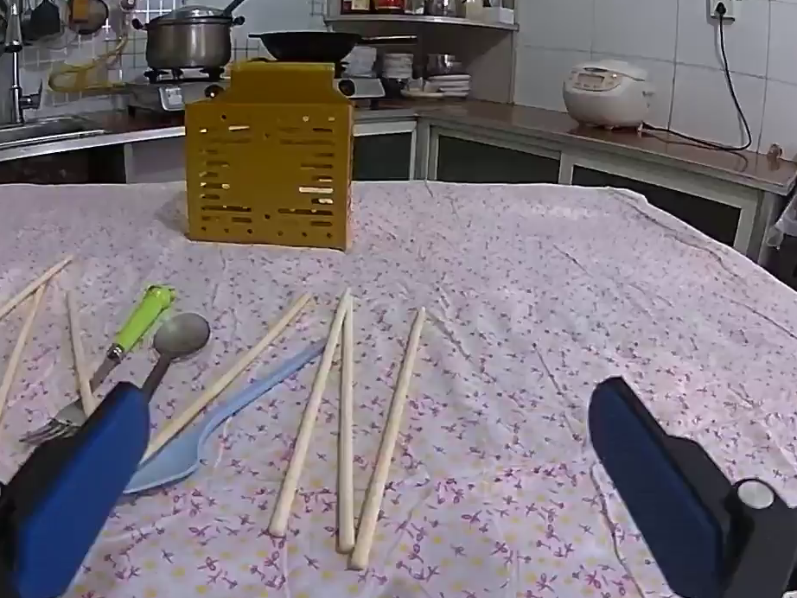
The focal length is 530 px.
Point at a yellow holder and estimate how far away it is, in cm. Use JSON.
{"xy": [270, 148], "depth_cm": 46.2}
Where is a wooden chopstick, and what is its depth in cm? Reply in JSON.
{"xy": [415, 335], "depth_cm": 33.4}
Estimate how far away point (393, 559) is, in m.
0.172
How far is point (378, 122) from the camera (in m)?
1.553
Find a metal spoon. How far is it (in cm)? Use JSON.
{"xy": [180, 335], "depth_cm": 30.8}
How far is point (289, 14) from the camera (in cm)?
190.0
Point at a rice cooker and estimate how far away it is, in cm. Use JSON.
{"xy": [607, 93], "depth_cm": 135.6}
